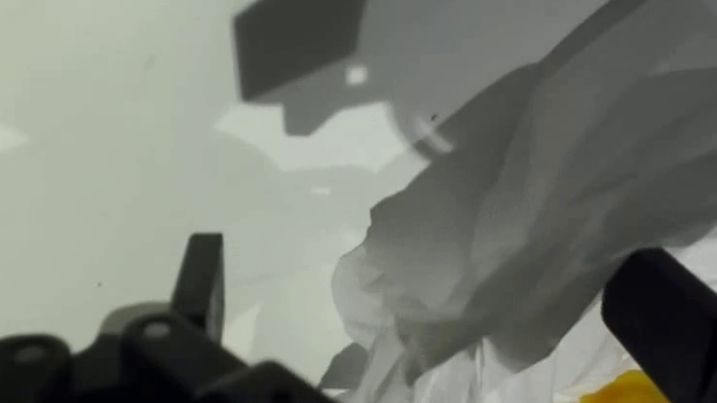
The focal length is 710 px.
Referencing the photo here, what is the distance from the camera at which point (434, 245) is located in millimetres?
252

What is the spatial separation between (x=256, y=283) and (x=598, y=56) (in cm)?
13.8

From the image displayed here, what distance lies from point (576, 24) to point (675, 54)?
1.08 inches

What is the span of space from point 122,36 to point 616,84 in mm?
143

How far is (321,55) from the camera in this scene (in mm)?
211

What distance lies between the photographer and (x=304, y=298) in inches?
10.61

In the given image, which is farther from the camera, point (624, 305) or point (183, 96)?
point (183, 96)

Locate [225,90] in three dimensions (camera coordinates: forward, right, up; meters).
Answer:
(0.214, -0.041, 0.034)

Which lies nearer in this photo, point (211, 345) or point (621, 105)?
point (211, 345)

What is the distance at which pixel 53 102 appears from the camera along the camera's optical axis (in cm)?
21.1

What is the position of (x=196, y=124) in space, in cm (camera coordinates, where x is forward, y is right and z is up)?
(22.0, -5.1, 2.4)

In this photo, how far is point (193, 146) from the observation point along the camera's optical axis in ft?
0.738

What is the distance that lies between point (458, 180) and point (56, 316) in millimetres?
157

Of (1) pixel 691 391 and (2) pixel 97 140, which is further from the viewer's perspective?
(2) pixel 97 140

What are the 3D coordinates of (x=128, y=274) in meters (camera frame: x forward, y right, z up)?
(0.255, -0.084, -0.027)

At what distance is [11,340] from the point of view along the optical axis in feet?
0.344

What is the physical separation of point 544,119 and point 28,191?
0.548 feet

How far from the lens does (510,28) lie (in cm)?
21.2

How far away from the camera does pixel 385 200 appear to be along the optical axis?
0.804 ft

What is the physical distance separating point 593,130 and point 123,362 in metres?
0.154

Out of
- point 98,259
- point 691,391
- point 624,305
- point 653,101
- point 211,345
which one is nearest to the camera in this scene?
point 211,345

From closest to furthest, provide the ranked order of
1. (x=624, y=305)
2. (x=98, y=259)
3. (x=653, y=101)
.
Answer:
(x=624, y=305) < (x=653, y=101) < (x=98, y=259)

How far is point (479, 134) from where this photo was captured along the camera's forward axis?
23.2 cm
